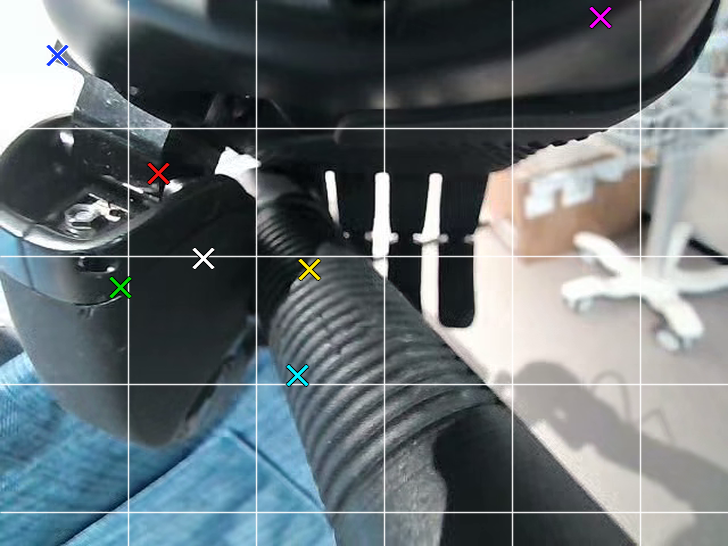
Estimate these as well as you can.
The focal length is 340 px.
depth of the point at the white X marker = 7cm.
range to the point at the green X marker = 6cm.
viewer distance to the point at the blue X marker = 6cm.
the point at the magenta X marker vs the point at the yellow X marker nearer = The point at the magenta X marker.
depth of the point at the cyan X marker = 6cm.
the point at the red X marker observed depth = 6cm.
